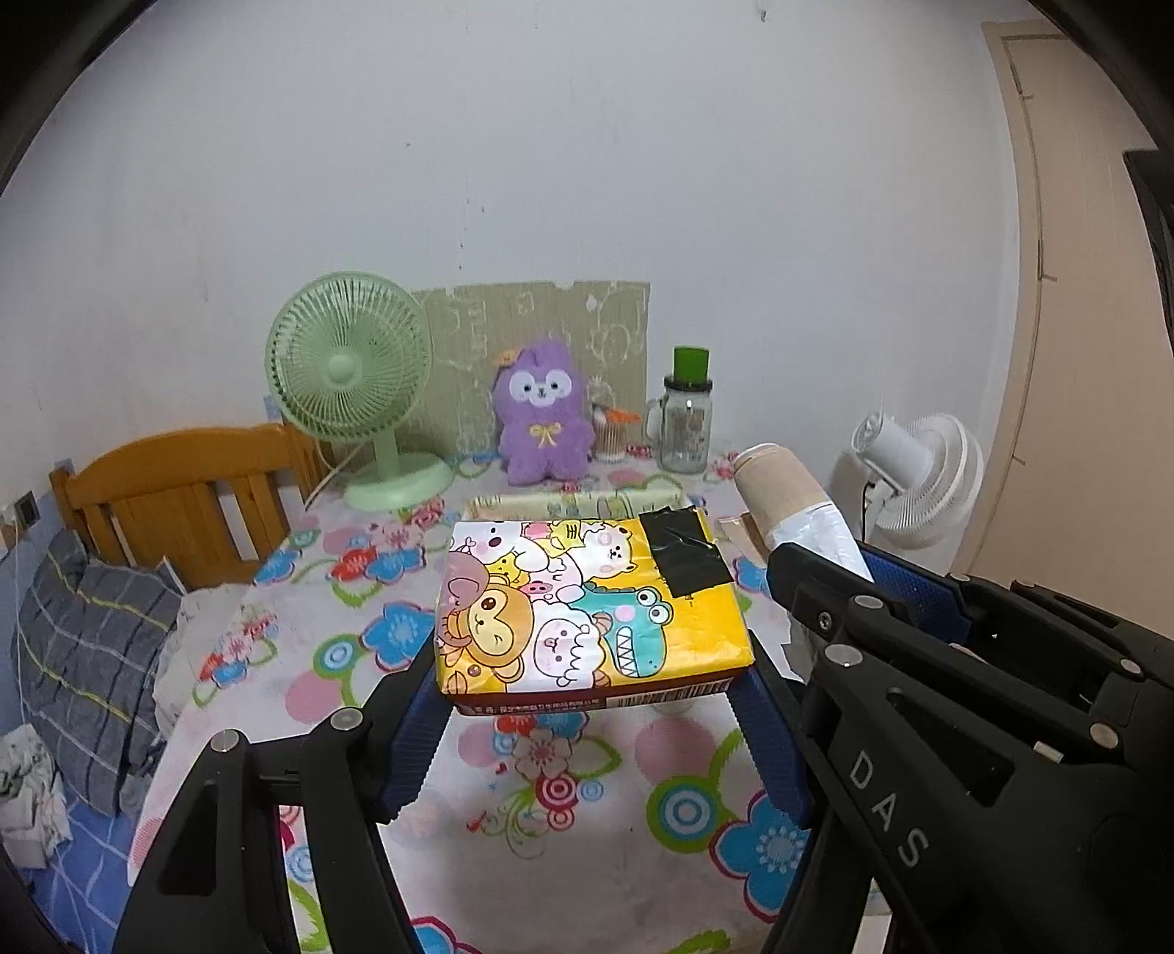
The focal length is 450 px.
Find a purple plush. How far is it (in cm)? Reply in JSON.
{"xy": [540, 395], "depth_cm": 62.6}
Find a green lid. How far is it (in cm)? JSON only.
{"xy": [690, 362], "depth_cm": 60.2}
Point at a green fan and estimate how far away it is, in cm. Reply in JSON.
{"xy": [348, 352], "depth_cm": 43.0}
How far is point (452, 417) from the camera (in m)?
0.72
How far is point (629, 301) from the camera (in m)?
0.67
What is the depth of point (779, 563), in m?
0.12
